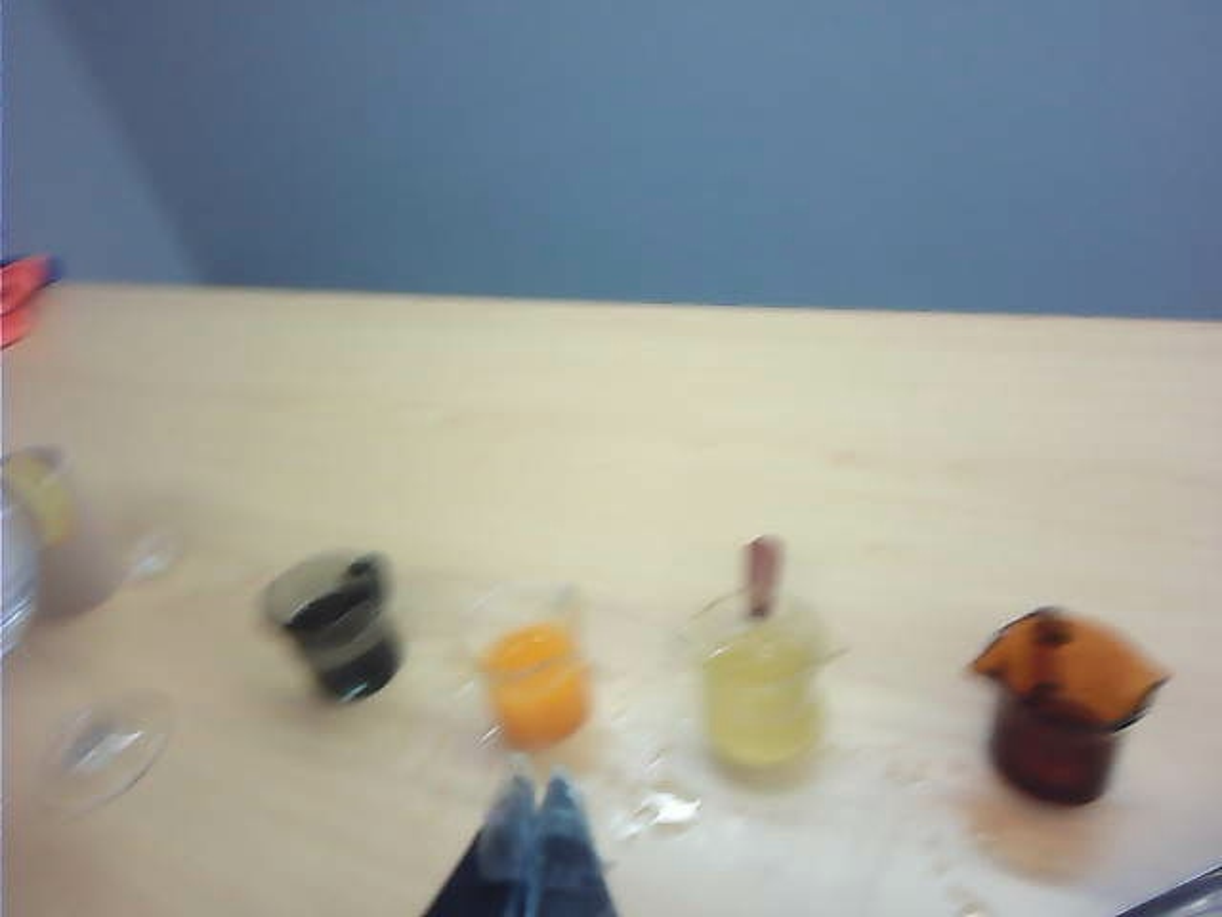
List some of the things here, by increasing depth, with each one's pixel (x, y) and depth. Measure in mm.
1. brown glass cup: [1049, 753]; 347 mm
2. glass of yellow liquid: [762, 705]; 391 mm
3. glass of orange juice: [533, 667]; 416 mm
4. red object: [764, 554]; 446 mm
5. dark tinted glass cup: [331, 606]; 464 mm
6. red object: [21, 279]; 1036 mm

